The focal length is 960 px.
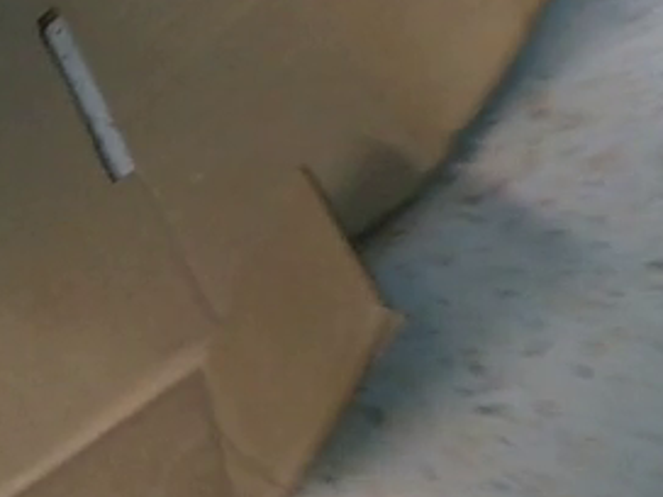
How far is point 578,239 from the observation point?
176mm

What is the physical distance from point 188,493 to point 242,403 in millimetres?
25

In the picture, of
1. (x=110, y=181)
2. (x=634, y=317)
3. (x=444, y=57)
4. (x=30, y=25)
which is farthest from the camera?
(x=30, y=25)

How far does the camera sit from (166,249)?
0.689 ft

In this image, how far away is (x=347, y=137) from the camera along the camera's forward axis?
0.201 m

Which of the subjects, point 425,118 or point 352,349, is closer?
point 352,349

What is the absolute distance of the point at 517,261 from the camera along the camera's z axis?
0.179 metres

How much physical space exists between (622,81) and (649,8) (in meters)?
0.015

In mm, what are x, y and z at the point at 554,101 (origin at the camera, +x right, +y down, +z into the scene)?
(42, -27, 188)

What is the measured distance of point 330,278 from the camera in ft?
0.511

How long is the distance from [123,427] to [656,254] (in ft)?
0.364

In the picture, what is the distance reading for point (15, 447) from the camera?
0.208m

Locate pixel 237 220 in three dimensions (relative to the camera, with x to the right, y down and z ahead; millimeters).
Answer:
(-20, -6, 205)

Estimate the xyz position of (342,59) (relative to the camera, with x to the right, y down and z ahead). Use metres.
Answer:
(0.002, -0.039, 0.208)

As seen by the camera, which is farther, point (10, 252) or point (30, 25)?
point (30, 25)

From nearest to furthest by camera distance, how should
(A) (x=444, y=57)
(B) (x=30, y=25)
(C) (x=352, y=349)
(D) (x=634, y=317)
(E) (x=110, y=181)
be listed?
(C) (x=352, y=349)
(D) (x=634, y=317)
(A) (x=444, y=57)
(E) (x=110, y=181)
(B) (x=30, y=25)

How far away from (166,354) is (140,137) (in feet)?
0.177

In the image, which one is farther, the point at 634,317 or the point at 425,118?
the point at 425,118

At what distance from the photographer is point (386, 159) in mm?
195

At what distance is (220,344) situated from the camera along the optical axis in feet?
0.626

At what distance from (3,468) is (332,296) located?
0.100 meters

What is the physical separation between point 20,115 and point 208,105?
5.5cm

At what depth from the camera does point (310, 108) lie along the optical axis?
0.208 metres
